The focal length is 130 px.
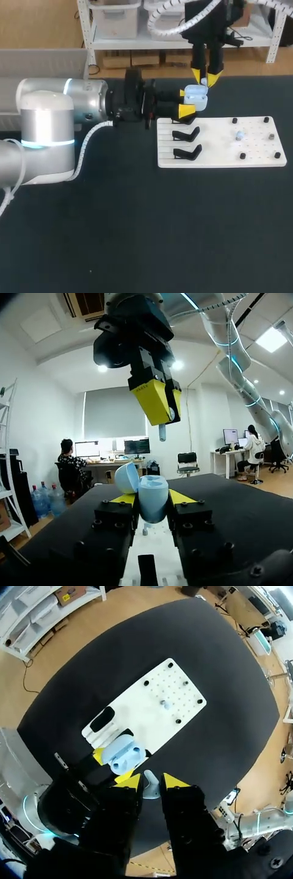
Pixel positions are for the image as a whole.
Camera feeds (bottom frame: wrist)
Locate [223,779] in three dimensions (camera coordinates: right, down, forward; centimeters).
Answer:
(25.5, 16.1, 35.7)

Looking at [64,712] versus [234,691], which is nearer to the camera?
[64,712]

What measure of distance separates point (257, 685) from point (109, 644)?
53.8 cm

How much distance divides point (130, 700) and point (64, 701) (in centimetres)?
17.8

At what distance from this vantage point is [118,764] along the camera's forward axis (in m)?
0.156

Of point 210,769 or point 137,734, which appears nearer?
point 137,734

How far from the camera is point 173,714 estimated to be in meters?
0.308

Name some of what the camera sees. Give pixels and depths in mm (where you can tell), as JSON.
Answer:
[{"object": "small white earbud", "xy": [150, 786]}, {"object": "case", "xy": [121, 754], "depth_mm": 153}]

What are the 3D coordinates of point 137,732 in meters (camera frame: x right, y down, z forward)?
(-0.021, 0.001, 0.303)

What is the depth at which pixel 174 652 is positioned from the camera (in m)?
0.298

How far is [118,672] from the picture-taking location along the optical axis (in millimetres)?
291

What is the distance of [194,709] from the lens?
31.3 cm

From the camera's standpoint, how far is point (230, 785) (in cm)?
36.6

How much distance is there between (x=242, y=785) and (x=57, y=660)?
243.6 cm

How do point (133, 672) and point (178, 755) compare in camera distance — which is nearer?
point (133, 672)

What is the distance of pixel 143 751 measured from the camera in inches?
6.17

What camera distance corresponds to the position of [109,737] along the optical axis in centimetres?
29.7

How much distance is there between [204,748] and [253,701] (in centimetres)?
27.6
